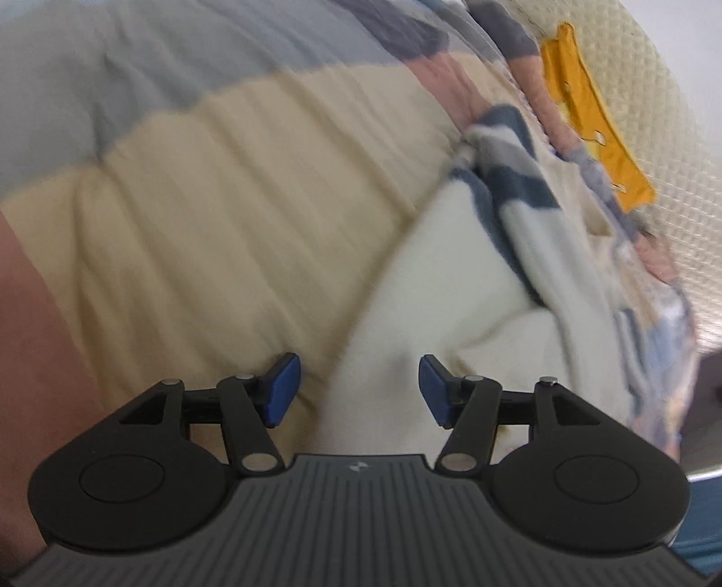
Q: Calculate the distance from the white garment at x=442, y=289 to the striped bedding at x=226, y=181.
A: 5.9 in
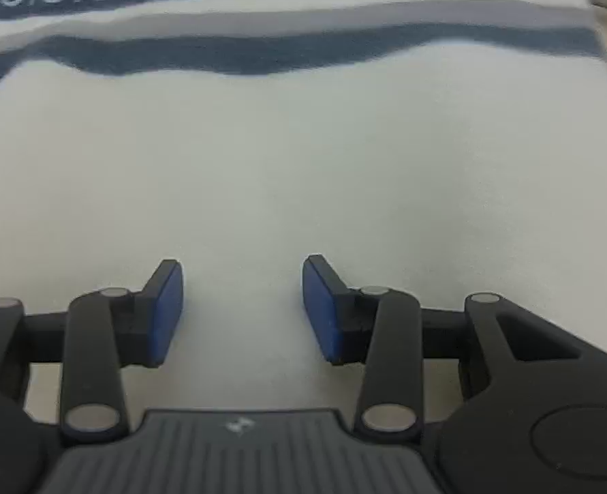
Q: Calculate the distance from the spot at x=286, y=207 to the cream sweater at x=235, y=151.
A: 1.5 in
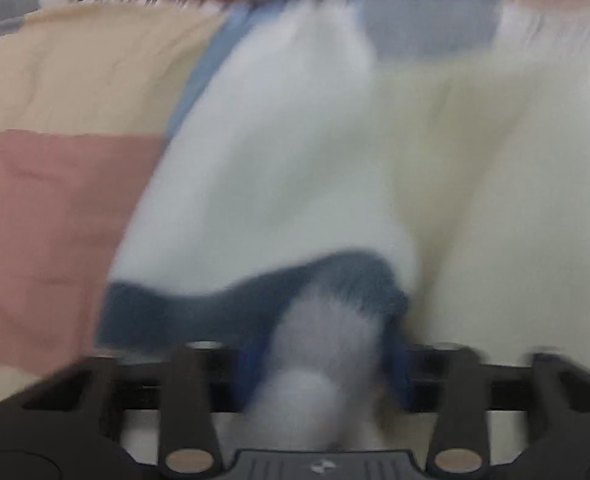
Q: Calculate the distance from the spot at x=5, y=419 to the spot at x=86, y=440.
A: 0.7 in
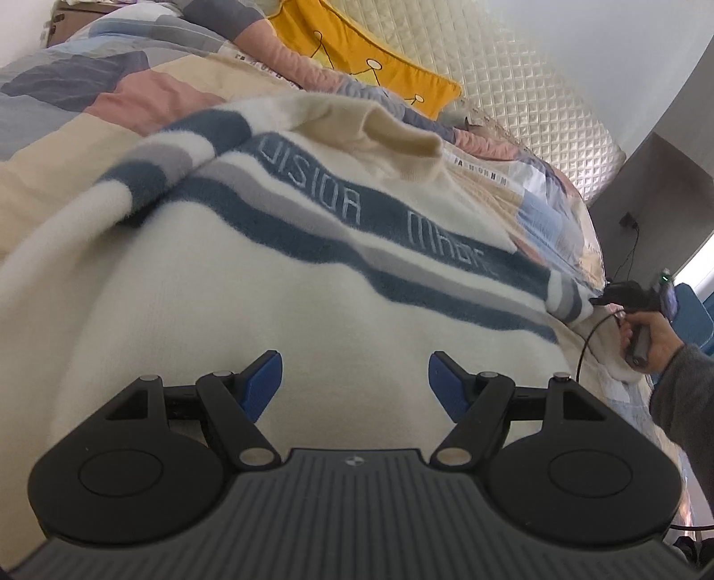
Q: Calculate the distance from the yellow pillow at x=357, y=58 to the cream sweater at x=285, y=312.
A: 35.9 in
